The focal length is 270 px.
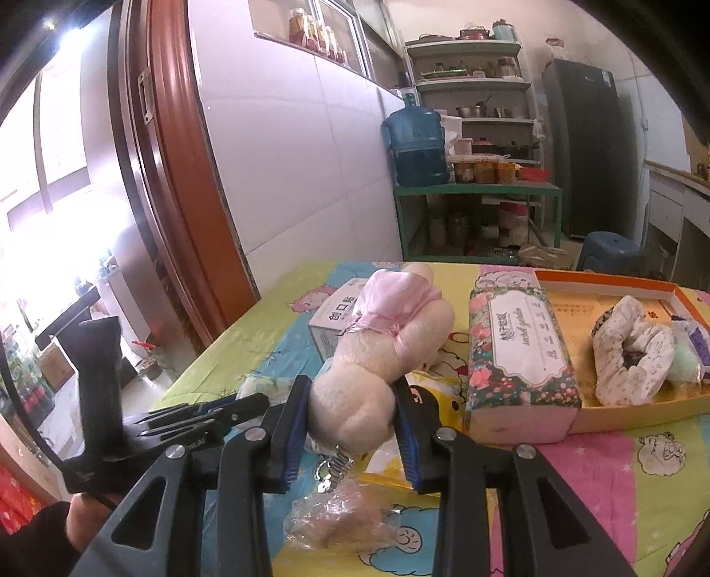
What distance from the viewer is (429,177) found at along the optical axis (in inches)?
45.96

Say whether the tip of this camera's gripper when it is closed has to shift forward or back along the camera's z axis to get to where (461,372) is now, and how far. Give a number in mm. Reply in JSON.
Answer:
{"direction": "forward", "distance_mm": 111}

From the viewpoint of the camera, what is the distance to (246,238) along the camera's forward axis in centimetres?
45.8

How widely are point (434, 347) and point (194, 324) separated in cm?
53.0

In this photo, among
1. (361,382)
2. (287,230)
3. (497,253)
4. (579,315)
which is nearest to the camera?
(361,382)

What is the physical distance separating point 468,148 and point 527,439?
68.47 inches

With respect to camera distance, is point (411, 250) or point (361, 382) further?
point (411, 250)

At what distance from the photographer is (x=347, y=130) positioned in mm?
764

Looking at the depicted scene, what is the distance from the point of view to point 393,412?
9.7 cm

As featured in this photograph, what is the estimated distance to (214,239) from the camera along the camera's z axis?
1.306 ft

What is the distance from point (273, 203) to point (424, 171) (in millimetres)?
940

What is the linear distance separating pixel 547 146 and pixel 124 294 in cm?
324.4

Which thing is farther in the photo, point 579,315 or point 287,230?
point 287,230

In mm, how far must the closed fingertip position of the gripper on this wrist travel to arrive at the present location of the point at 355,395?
34

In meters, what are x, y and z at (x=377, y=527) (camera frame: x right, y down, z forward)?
(0.016, 0.134, 0.128)

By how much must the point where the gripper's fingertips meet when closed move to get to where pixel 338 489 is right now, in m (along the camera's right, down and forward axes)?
(-0.009, 0.072, 0.009)

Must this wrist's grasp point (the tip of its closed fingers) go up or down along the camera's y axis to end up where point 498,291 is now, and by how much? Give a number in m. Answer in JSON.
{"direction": "up", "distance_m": 0.054}

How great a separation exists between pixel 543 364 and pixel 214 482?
195 millimetres

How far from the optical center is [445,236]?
6.074 ft

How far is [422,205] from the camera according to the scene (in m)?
1.83

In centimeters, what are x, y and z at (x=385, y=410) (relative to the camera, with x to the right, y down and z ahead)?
(1.2, 3.7, 9.5)

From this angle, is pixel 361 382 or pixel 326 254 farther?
pixel 326 254

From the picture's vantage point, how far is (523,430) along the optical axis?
150 millimetres

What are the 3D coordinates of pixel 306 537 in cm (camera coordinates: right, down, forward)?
(-2.7, 13.7, 11.9)

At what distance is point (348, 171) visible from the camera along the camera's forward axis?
796 mm

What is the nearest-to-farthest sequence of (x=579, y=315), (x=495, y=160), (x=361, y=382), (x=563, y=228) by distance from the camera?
(x=361, y=382) → (x=579, y=315) → (x=495, y=160) → (x=563, y=228)

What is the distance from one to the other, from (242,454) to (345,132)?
93.3 cm
